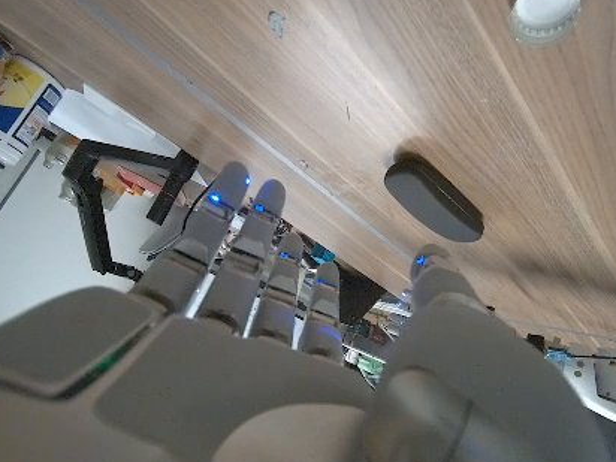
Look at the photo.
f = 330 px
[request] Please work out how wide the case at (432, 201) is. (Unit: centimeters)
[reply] ~6.1 centimeters.
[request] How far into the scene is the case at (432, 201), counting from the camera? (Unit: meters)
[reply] ~0.406 meters.
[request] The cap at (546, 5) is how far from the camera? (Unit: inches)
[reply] ~7.9 inches.
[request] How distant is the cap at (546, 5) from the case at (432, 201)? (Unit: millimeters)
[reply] ~219 millimeters.
